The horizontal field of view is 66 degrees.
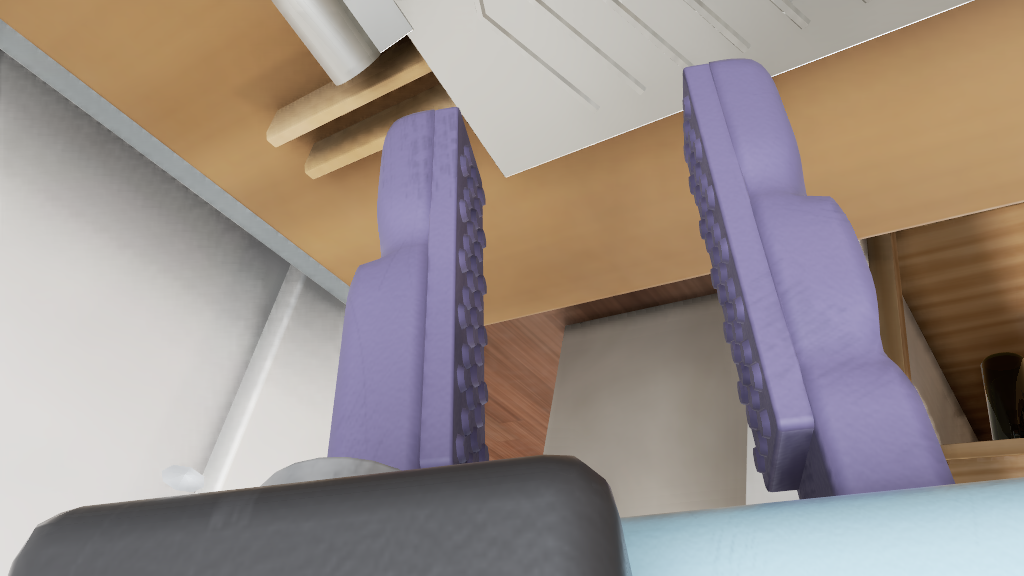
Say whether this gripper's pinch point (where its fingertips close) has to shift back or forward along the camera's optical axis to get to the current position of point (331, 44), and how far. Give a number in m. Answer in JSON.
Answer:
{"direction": "forward", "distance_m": 0.038}

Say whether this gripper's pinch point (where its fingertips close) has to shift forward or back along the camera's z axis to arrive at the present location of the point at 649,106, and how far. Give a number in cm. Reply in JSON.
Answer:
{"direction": "forward", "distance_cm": 3.8}

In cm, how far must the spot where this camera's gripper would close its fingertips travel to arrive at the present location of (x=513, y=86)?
4.9

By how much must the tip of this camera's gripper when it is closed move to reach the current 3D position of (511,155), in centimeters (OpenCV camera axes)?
(0.5, -0.8, 5.7)

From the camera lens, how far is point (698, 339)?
63.32 inches

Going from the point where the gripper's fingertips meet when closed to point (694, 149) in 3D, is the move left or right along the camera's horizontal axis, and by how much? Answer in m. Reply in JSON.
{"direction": "right", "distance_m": 0.029}

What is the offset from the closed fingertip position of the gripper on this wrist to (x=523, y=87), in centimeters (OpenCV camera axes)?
(0.8, -2.0, 4.4)

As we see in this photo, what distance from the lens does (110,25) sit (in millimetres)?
190

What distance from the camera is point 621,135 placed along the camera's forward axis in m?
0.19

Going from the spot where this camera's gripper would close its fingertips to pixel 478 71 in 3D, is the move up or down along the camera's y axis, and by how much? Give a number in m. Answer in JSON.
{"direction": "up", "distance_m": 0.023}

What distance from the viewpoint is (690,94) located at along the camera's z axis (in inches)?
4.07

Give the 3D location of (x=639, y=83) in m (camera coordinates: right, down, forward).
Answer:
(0.025, -0.039, 0.152)

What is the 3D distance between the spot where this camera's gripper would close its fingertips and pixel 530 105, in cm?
5.0

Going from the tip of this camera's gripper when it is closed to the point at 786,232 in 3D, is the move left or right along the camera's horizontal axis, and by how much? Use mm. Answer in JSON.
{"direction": "right", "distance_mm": 35}

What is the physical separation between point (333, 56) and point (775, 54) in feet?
0.27

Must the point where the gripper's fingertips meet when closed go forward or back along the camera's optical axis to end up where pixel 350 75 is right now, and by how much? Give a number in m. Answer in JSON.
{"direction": "forward", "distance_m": 0.041}

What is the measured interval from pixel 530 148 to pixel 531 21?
0.03 m

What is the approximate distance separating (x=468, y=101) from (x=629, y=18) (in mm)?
40

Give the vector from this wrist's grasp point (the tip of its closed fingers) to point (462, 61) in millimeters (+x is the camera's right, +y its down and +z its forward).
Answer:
(-5, -25, 45)

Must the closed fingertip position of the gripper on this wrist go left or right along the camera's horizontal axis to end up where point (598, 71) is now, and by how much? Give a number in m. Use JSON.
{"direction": "right", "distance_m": 0.022}
